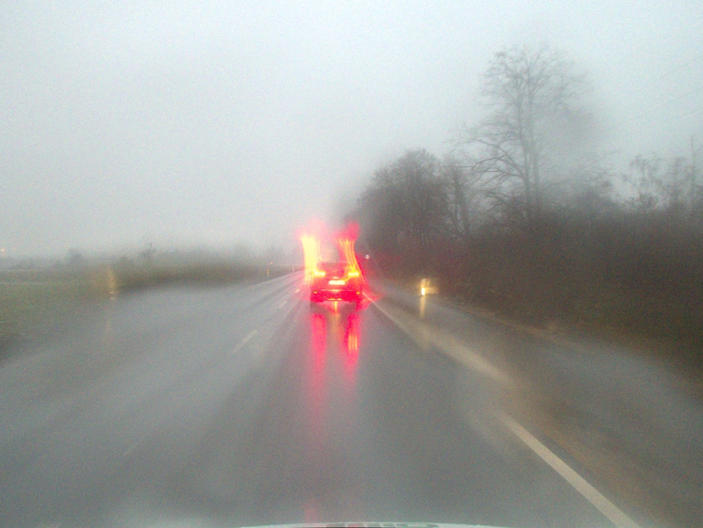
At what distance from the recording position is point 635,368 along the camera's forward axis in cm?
1218

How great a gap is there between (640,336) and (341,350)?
409 inches

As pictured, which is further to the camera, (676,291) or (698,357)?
(676,291)

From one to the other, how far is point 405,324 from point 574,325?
181 inches

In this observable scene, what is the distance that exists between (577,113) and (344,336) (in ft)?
70.7

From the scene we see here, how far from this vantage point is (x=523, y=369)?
11.2 m

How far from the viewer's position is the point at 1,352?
12.9 meters

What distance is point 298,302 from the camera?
73.8 ft

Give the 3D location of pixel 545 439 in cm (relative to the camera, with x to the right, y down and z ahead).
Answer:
(171, 147, 628)

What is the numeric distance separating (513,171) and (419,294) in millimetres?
21059

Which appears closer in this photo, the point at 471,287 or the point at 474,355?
the point at 474,355

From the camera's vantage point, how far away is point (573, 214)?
34.9 meters

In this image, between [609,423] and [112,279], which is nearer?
[609,423]

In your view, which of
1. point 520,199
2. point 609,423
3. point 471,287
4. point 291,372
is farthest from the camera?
point 471,287

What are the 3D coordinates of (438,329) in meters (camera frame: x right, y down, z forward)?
(2.15, 1.55, 17.68)

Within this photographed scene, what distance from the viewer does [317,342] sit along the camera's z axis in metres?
22.4

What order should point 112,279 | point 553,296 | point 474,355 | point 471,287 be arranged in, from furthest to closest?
point 471,287
point 553,296
point 112,279
point 474,355

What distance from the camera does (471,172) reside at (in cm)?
3793

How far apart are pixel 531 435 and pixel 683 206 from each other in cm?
1004

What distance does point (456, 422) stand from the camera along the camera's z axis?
6952mm

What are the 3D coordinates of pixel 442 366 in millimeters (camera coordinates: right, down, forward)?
(1419, 1520, 11113)

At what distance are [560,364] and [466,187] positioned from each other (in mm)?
27613

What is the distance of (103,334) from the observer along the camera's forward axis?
17.2 m
